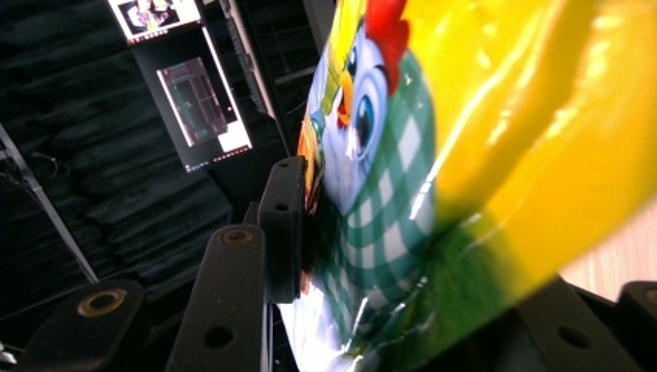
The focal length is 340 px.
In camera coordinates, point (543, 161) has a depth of 1.7 in.
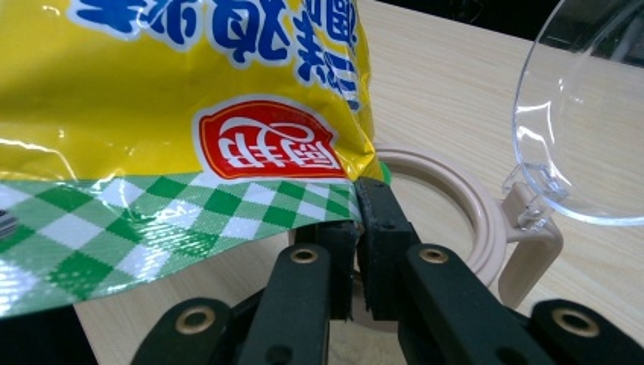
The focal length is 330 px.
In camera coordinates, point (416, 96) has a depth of 14.4 in.
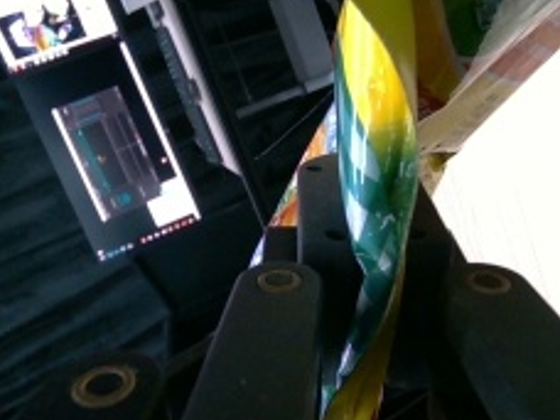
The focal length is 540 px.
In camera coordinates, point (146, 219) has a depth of 69.9 in.
